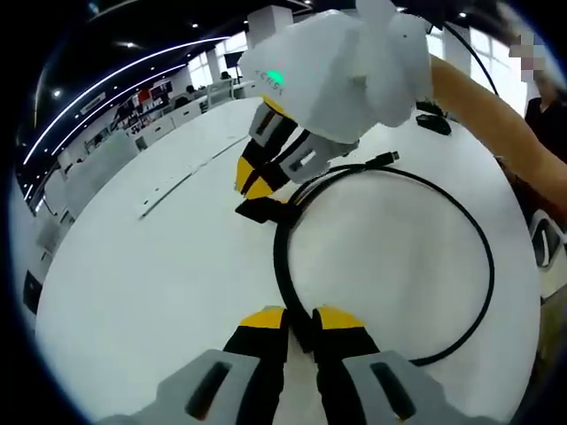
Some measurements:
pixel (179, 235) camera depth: 0.20m
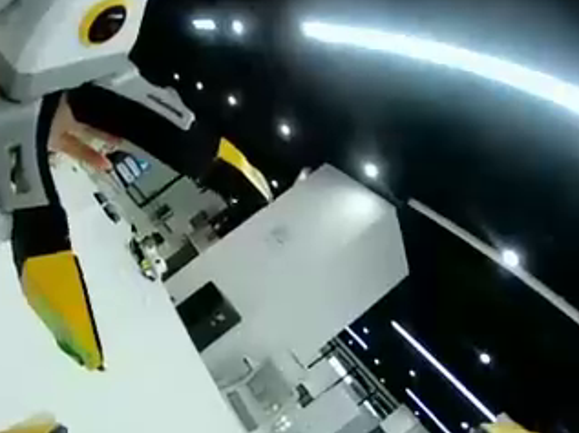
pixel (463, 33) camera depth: 2.13m
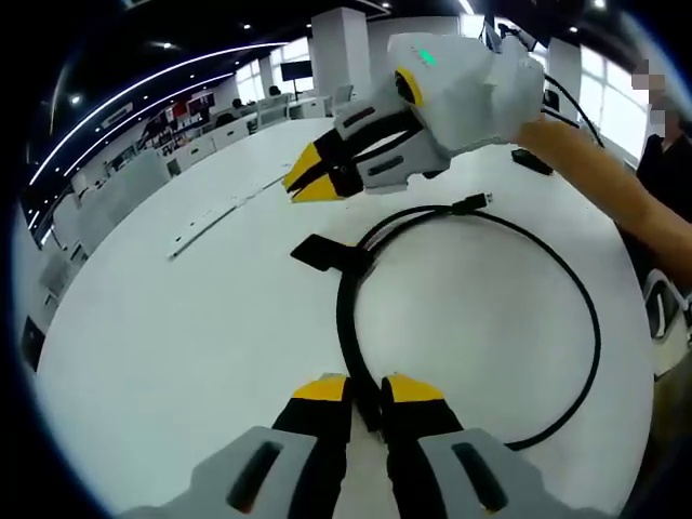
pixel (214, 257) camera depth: 0.22m
